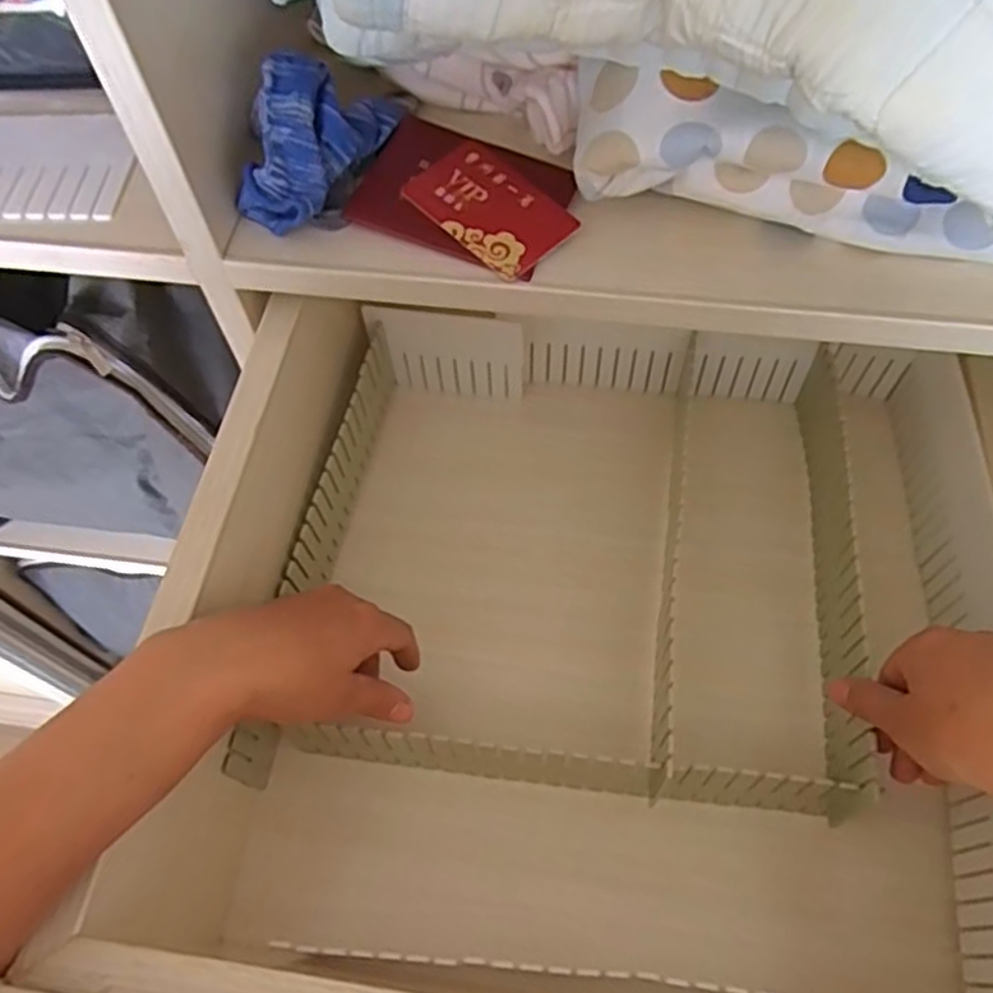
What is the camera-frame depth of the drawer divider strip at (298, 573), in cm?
51.4
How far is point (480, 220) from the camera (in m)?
0.41
